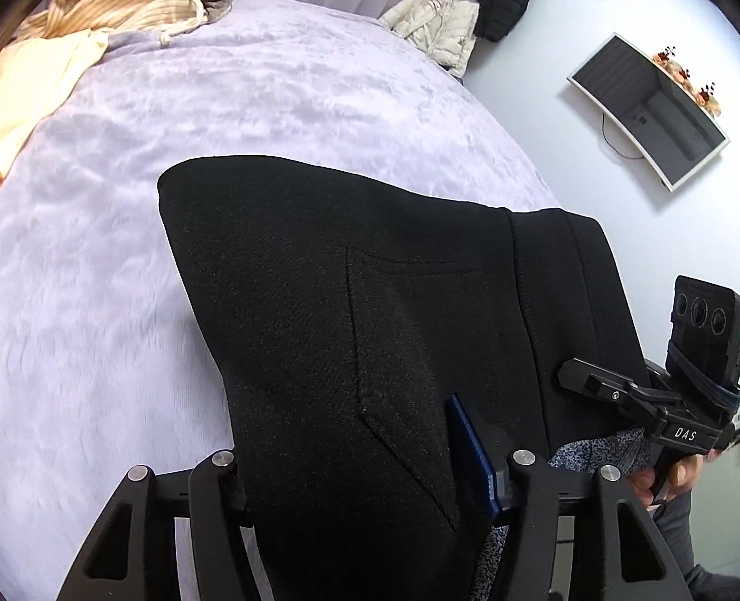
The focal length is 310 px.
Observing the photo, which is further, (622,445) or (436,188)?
(436,188)

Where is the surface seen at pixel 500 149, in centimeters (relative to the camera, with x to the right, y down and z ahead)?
(28.9, -34.2, 58.8)

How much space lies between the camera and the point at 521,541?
4.3 cm

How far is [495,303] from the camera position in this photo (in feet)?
0.48

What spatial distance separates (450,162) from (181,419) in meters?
0.46

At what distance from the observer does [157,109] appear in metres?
0.24

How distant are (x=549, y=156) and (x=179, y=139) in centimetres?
157.8

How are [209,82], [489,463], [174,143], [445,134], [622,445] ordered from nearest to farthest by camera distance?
[489,463]
[622,445]
[174,143]
[209,82]
[445,134]

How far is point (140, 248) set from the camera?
181 millimetres

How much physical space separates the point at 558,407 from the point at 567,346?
0.04m

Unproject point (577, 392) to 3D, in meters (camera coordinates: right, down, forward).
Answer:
(0.121, 0.052, 0.144)

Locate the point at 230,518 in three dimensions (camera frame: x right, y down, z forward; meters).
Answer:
(-0.034, 0.051, 0.054)

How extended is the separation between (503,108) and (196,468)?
1922 mm

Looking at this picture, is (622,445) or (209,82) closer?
(622,445)

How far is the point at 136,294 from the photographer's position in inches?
6.53

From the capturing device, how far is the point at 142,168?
210mm

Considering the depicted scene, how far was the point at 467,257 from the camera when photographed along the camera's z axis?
0.479 ft

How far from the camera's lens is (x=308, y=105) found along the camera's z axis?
13.66 inches

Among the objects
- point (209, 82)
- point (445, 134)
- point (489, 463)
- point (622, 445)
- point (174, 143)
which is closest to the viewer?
point (489, 463)

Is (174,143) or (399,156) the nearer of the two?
(174,143)

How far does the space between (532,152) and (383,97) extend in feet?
4.10

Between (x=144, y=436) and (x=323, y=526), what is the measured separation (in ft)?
0.46

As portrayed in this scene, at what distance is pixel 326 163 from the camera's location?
12.13 inches
